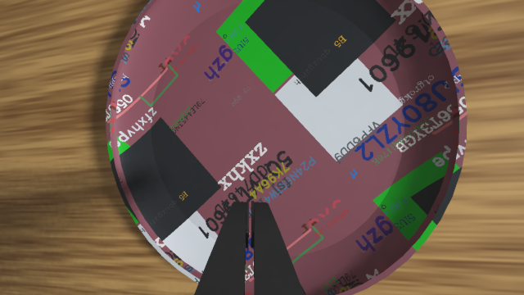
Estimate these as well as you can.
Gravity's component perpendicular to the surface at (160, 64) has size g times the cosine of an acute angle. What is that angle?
16 deg.
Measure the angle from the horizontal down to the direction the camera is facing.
75 deg.
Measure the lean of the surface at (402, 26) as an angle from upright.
65 deg.
